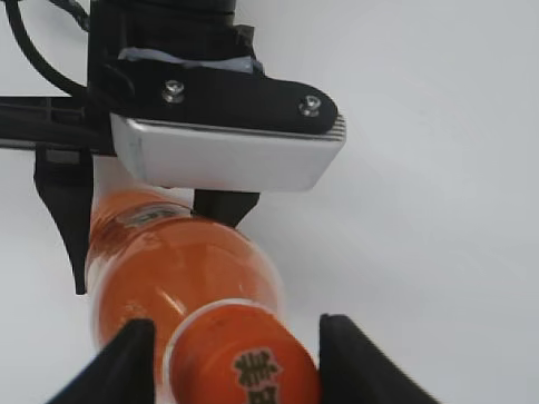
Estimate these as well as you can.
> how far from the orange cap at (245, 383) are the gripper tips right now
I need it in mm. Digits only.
14
